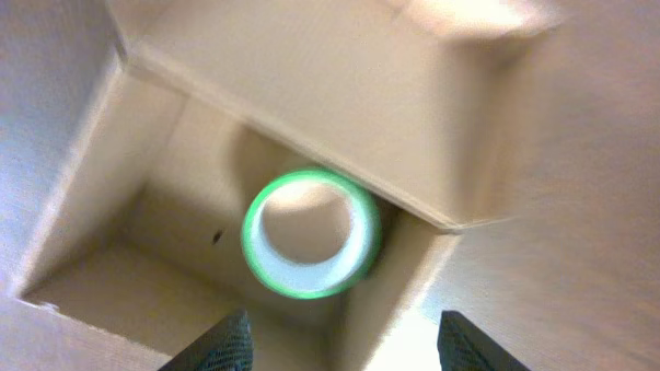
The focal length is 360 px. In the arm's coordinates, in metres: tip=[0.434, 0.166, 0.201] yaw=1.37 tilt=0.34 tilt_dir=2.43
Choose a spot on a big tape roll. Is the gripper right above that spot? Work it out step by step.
Big tape roll: pixel (310, 234)
Going straight down, the gripper lands at: (306, 204)
Offset right in the picture ≈ 0.002 m
Offset up in the picture ≈ -0.027 m
Picture right, in the arm's axes = (cos(yaw), sin(yaw)) = (cos(1.37), sin(1.37)) = (0.199, 0.980)
Picture up, in the arm's axes = (-sin(yaw), cos(yaw)) = (-0.980, 0.199)
Move = offset right × picture right + offset up × picture up = 0.002 × (0.199, 0.980) + (-0.027) × (-0.980, 0.199) = (0.027, -0.003) m
Goal = tip + move = (0.434, 0.166) + (0.027, -0.003) = (0.461, 0.163) m
Distance to move = √(0.027² + (-0.003)²) = 0.027 m
Lined up (within 0.02 m)? 0.027 ≥ 0.02, so no
